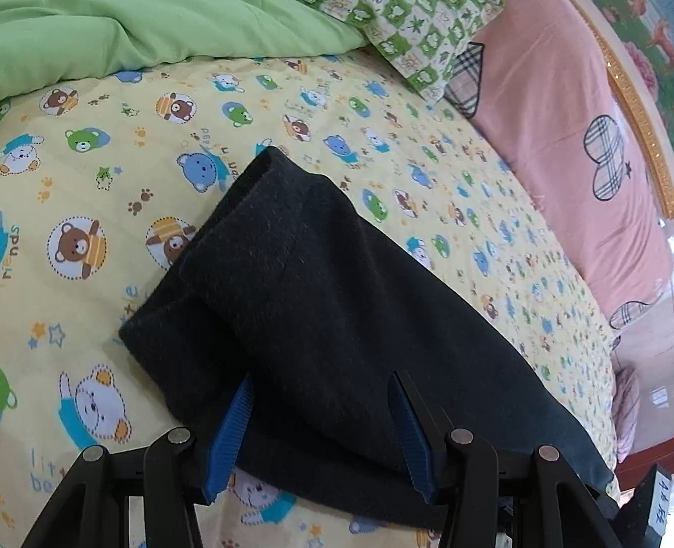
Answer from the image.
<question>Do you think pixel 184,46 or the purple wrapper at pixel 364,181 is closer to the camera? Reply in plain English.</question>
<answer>I don't see a purple wrapper.</answer>
<question>Where along the depth axis is pixel 327,535, counting from the camera? Reply in plain English.</question>
<answer>In camera coordinates, pixel 327,535 has a depth of 113 mm.</answer>
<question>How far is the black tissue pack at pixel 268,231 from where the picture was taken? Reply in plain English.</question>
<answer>I don't see a black tissue pack.</answer>
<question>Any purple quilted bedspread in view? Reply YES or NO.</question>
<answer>NO</answer>
<question>Report the point-to-point distance between pixel 404,510 and pixel 302,155. Reply in plain English.</question>
<answer>Pixel 302,155 lies at a distance from pixel 404,510 of about 257 mm.</answer>
